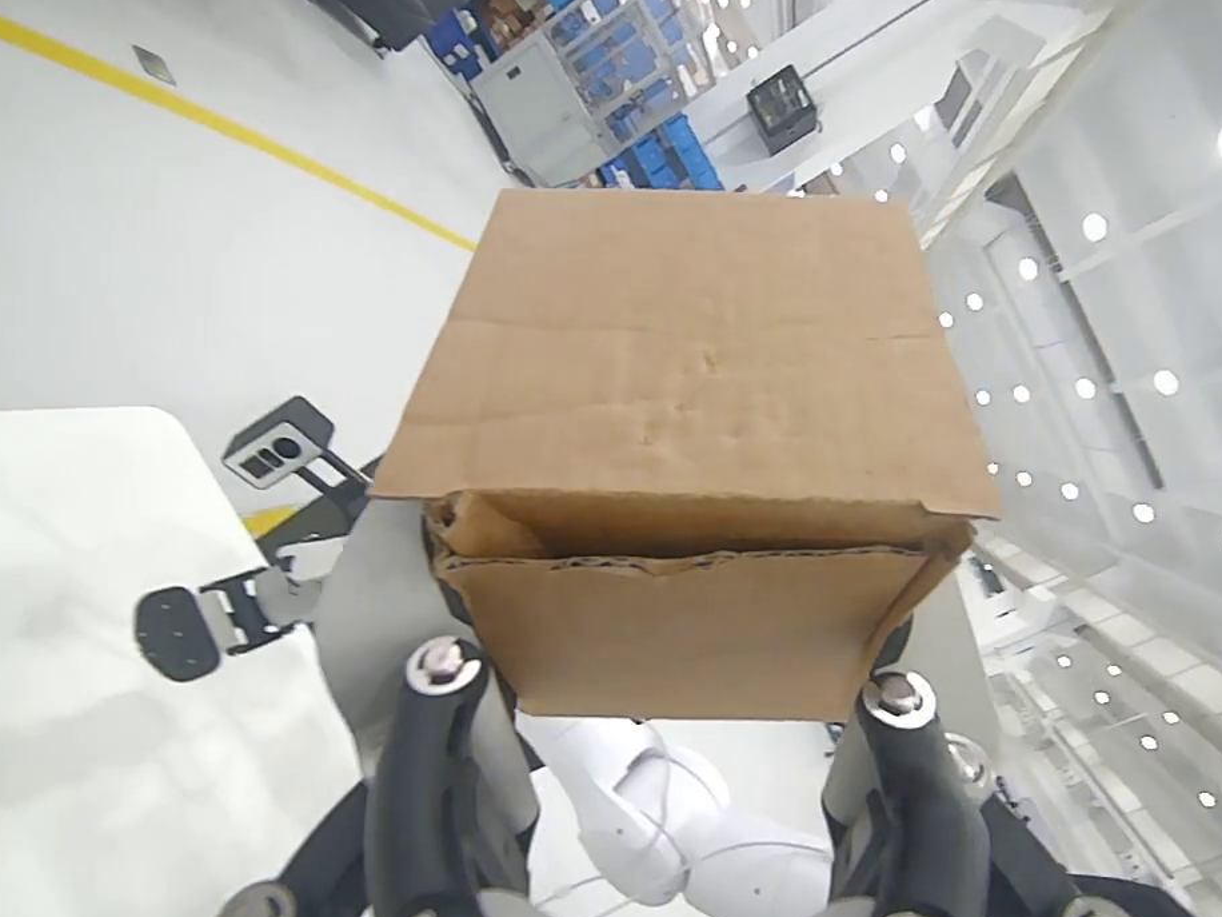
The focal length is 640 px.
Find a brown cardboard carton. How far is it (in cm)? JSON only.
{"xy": [691, 449], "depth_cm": 8.5}
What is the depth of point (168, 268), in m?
1.663
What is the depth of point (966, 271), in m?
8.492
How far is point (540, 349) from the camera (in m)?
0.098
